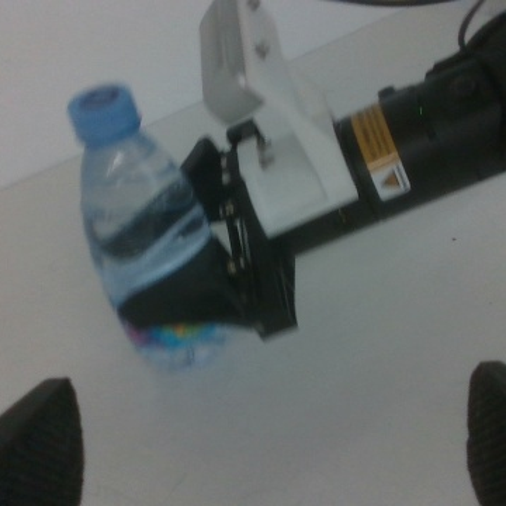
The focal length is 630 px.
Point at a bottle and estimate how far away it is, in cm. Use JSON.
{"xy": [145, 224], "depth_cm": 28.9}
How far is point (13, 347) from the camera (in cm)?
45.4
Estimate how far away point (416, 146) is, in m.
0.287
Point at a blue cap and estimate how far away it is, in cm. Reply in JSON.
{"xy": [101, 110], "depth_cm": 28.0}
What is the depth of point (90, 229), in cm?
29.9
